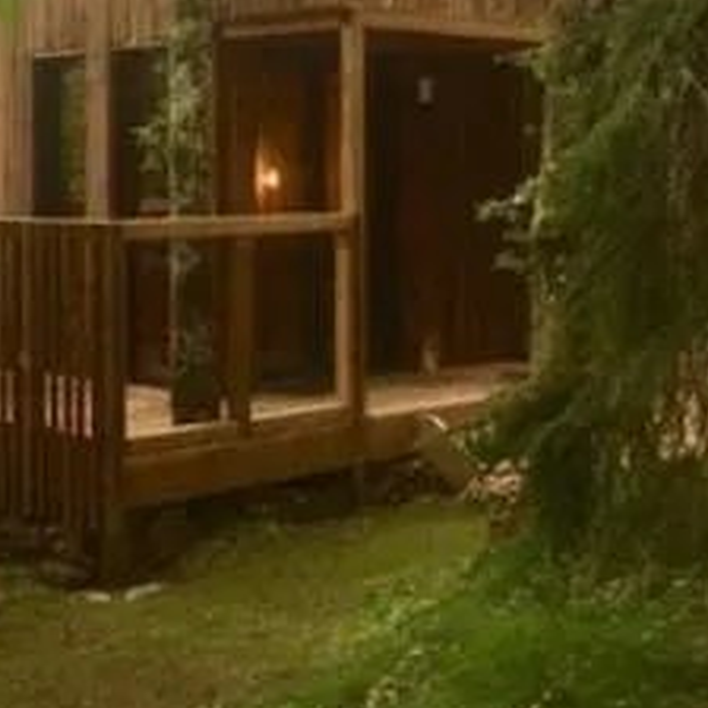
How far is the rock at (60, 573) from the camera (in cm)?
707.0
